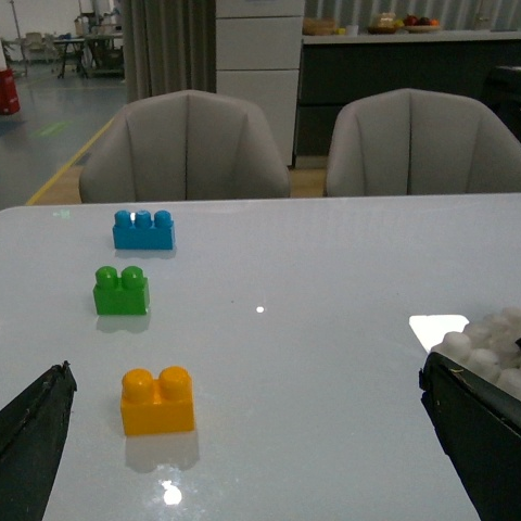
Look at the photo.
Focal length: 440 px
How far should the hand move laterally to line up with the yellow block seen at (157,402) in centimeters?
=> Taken left-right from the claw, the yellow block seen at (157,402) is located 4.1 cm left.
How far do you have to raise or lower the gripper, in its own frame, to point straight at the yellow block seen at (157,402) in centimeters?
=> Looking through the wrist camera, the vertical separation between the gripper's forward line and the yellow block seen at (157,402) is 21.8 cm down.
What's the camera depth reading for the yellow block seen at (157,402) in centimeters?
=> The yellow block seen at (157,402) is at a depth of 37.3 cm.
